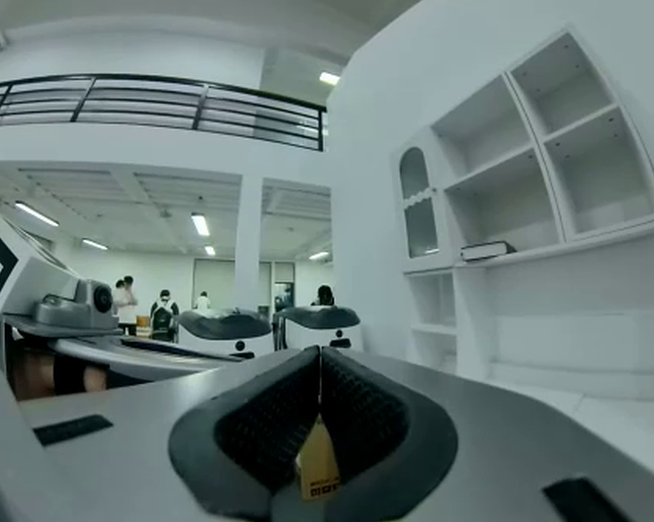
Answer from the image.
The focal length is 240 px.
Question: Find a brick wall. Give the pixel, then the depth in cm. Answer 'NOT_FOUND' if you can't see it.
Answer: NOT_FOUND

